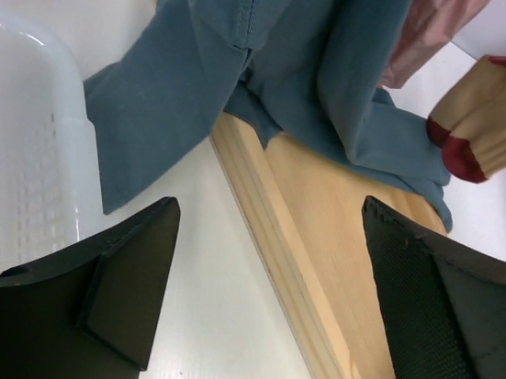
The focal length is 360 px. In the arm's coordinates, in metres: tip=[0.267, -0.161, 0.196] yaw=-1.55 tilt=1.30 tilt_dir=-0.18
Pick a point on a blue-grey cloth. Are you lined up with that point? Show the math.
Blue-grey cloth: at (283, 37)
Spot straight below the gripper: (140, 247)
Offset right in the picture ~ 0.048 m
Offset up in the picture ~ 0.141 m
Picture right, in the arm's axes = (cos(yaw), sin(yaw)) = (cos(-1.55), sin(-1.55)) = (0.021, -1.000)
Picture up, in the arm's axes = (-sin(yaw), cos(yaw)) = (1.000, 0.021)
Move = offset right * picture right + offset up * picture up = 0.048 * (0.021, -1.000) + 0.141 * (1.000, 0.021) = (0.142, -0.045) m
Target = tip + move = (0.267, -0.161) + (0.142, -0.045) = (0.409, -0.206) m
Length of the move = sqrt(0.142**2 + (-0.045)**2) = 0.149 m
Lined up (within 0.02 m)? 0.149 >= 0.02, so no
